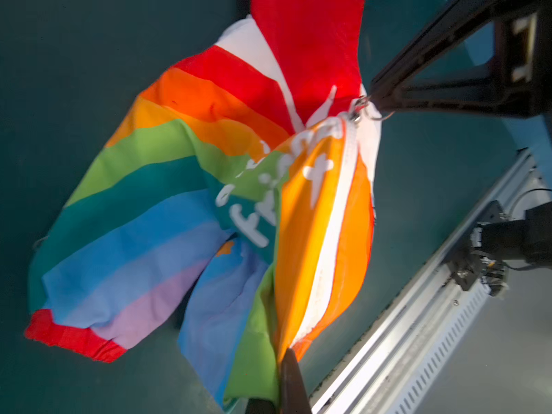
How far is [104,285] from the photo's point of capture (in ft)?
0.65

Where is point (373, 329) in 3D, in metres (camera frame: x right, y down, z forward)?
(0.137, 0.163, 0.316)

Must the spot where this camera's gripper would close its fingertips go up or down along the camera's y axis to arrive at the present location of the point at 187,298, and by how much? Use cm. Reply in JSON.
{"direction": "down", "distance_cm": 3.1}

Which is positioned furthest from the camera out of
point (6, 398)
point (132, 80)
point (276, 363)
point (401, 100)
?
point (132, 80)

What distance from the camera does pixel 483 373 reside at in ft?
1.25

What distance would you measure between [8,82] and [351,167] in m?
0.31

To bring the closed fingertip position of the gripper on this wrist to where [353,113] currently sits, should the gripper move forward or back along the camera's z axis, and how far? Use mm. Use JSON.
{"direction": "forward", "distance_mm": 55}

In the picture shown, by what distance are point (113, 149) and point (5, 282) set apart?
0.14 metres

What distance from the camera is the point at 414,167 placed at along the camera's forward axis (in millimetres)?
402

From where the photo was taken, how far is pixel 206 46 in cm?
29.6

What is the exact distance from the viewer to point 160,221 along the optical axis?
22.6 centimetres

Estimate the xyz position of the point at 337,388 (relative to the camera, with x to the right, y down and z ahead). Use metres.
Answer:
(0.079, 0.219, 0.282)

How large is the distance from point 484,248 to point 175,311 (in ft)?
1.63

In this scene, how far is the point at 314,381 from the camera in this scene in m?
0.27

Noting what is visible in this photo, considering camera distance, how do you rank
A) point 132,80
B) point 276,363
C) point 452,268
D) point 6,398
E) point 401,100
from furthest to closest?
1. point 452,268
2. point 132,80
3. point 6,398
4. point 401,100
5. point 276,363

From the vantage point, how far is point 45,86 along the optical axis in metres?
0.23

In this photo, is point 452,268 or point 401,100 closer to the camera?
point 401,100

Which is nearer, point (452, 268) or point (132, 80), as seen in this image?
point (132, 80)

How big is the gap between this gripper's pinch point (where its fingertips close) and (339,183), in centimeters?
8.2

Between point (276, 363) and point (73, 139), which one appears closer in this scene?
point (276, 363)

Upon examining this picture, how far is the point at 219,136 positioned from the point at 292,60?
0.427 ft

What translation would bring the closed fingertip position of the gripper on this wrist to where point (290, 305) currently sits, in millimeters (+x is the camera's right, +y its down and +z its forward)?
(7, -19, 4)

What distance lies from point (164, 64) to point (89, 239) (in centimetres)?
19.4

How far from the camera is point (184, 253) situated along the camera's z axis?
0.748ft

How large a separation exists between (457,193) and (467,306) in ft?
0.62

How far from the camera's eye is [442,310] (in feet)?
1.21

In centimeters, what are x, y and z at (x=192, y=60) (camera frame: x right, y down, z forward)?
(-8.4, -13.7, 24.5)
